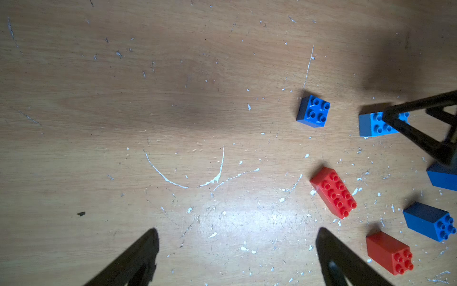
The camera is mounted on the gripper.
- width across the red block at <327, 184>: 3.5 cm
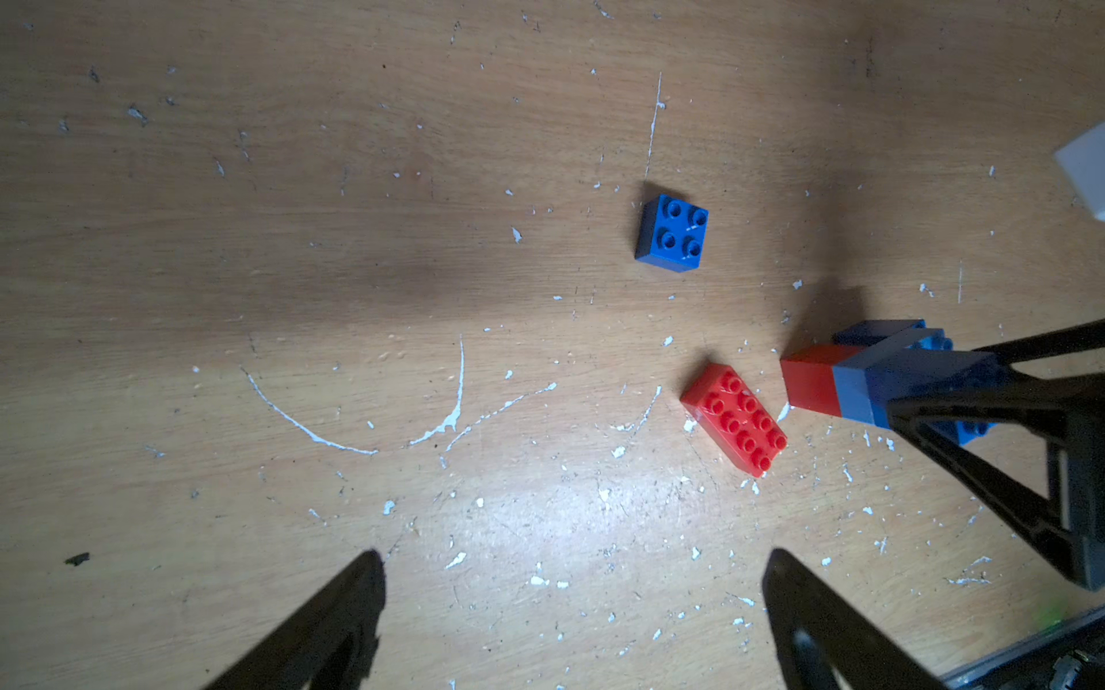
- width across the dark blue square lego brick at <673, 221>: 3.6 cm
